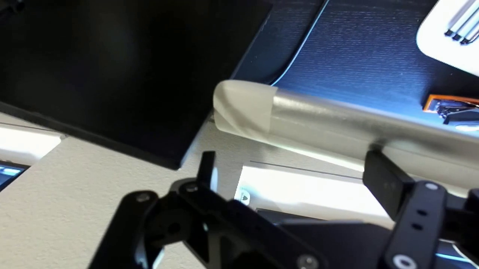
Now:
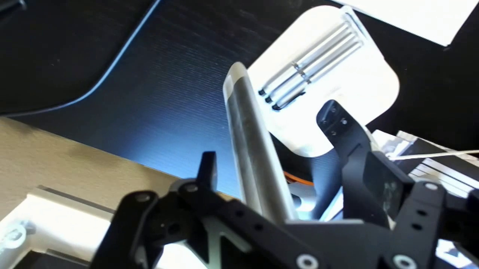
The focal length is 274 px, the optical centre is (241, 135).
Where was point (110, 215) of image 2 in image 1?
[304, 172]
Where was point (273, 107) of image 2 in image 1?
[461, 42]
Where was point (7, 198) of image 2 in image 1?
[230, 172]
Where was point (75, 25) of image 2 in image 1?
[268, 24]
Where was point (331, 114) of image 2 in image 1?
out of view
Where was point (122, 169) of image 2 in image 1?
hidden
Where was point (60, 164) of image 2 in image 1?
[247, 143]
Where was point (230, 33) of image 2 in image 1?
out of view
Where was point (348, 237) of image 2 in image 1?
on the gripper
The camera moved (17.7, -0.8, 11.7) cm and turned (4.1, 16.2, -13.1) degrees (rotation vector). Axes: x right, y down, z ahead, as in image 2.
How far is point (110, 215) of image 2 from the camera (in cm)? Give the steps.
In image 1: (304, 172)
Lens distortion: small
With the camera's turn undone = (304, 172) rotated by (-4.1, -16.2, 13.1) degrees = (214, 196)
Disparity in x = 214 - 110 = 104 px
Pixels from centre = 214 - 241 = -27 px
Depth = (focal length * move right - pixels from centre * move ahead) / disparity = (274 * 17.7 - (-27) * 11.7) / 104 = (4849.8 - (-315.9)) / 104 = 5165.7 / 104 = 49.7 cm
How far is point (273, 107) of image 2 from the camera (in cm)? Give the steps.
In image 1: (461, 42)
Lens distortion: small
With the camera's turn undone = (461, 42) rotated by (-4.1, -16.2, 13.1) degrees = (363, 111)
Disparity in x = 363 - 273 = 90 px
Pixels from centre = 363 - 241 = 122 px
Depth = (focal length * move right - pixels from centre * move ahead) / disparity = (274 * 17.7 - 122 * 11.7) / 90 = (4849.8 - 1427.4) / 90 = 3422.4 / 90 = 38.0 cm
